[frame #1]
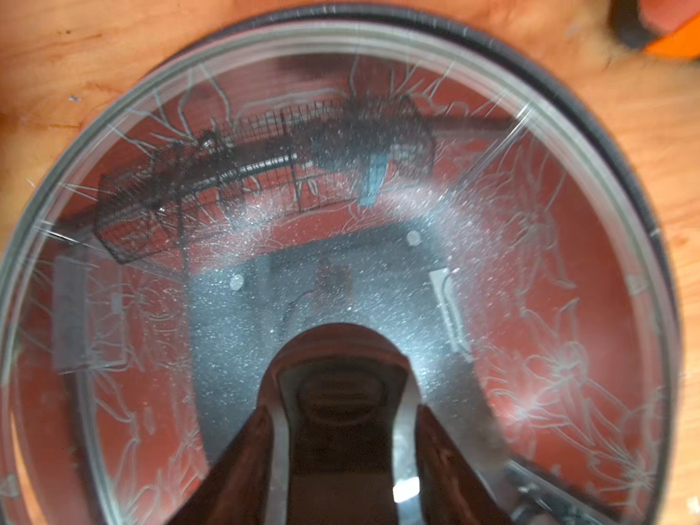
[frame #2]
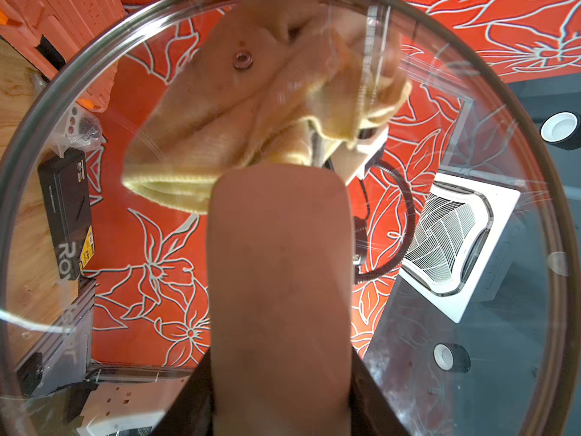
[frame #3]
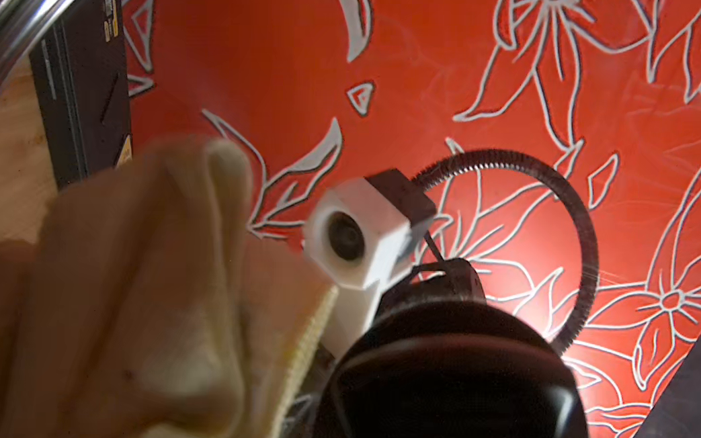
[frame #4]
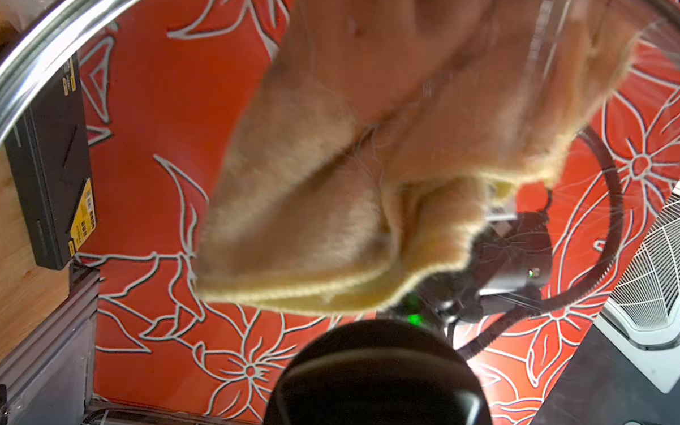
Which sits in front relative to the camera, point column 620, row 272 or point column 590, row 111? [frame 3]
point column 590, row 111
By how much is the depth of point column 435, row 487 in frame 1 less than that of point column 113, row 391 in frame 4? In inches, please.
27.2 inches
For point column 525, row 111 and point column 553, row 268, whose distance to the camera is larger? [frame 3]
point column 553, row 268
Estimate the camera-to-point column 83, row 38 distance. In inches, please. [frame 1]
8.3 inches
